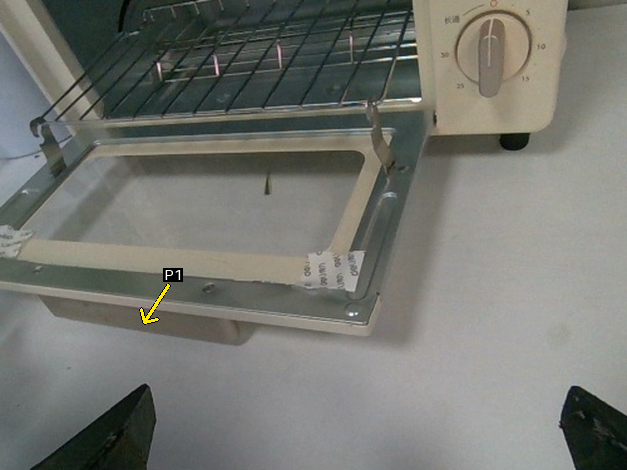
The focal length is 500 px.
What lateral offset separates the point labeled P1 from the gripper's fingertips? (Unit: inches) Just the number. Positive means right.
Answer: -4
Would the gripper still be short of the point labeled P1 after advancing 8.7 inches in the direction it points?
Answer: no
